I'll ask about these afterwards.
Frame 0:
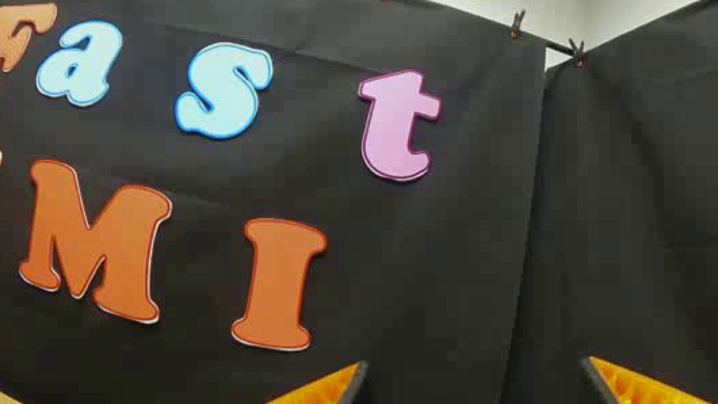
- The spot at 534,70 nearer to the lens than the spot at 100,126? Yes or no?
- No
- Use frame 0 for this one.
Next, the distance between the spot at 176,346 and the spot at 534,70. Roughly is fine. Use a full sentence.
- A string stretched from the spot at 176,346 to the spot at 534,70 would measure 45 inches.
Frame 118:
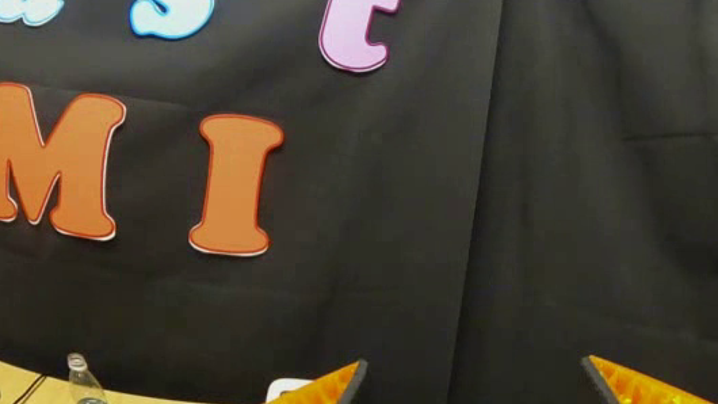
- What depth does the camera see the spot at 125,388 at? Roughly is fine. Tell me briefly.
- The spot at 125,388 sits 32 inches from the camera.
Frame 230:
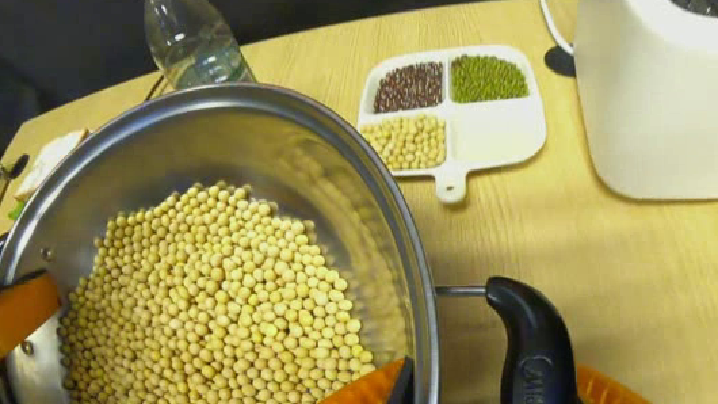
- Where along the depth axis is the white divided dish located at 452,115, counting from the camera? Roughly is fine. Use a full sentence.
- The estimated depth of the white divided dish located at 452,115 from the camera is 15 inches.
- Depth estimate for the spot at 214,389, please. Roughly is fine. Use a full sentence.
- The camera is separated from the spot at 214,389 by 8 inches.
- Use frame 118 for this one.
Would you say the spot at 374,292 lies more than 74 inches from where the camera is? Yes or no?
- No
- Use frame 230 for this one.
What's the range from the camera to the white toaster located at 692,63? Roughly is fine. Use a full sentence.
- From where the picture was taken, the white toaster located at 692,63 is about 7 inches away.
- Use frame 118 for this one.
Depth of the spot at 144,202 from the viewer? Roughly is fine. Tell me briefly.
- The spot at 144,202 sits 32 inches from the camera.
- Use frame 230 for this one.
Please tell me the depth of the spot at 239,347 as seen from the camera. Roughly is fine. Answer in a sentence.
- The distance from the camera to the spot at 239,347 comes out to 8 inches.
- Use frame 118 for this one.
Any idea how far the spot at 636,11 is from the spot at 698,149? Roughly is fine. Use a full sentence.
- Going straight from the spot at 636,11 to the spot at 698,149 covers 14 inches.
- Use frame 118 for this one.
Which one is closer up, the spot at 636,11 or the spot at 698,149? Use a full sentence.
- For the spot at 636,11 versus the spot at 698,149, closer to the camera is the spot at 698,149.
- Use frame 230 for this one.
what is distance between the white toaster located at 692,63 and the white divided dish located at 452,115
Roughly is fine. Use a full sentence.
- The distance from the white toaster located at 692,63 to the white divided dish located at 452,115 is 9 inches.
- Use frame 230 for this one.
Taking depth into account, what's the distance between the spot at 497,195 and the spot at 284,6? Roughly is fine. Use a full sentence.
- The segment joining the spot at 497,195 and the spot at 284,6 has a length of 19 inches.
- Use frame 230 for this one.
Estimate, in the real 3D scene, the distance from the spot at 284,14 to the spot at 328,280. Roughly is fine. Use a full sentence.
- The direct distance between the spot at 284,14 and the spot at 328,280 works out to 21 inches.
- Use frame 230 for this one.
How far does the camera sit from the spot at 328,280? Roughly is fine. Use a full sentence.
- The spot at 328,280 has a depth from the camera of 9 inches.
